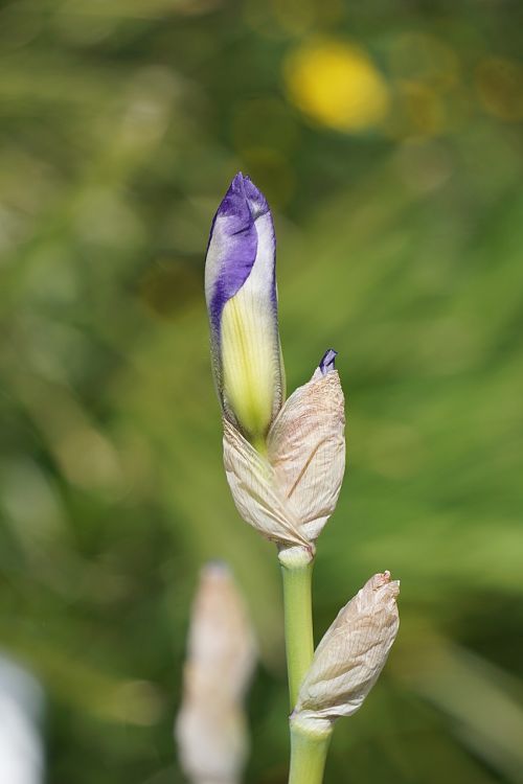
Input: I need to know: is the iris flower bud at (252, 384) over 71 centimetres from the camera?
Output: No
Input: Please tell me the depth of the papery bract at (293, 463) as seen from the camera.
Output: 38.9 centimetres
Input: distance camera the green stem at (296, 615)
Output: 37.2 centimetres
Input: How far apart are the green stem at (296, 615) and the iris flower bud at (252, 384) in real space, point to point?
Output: 5.5 centimetres
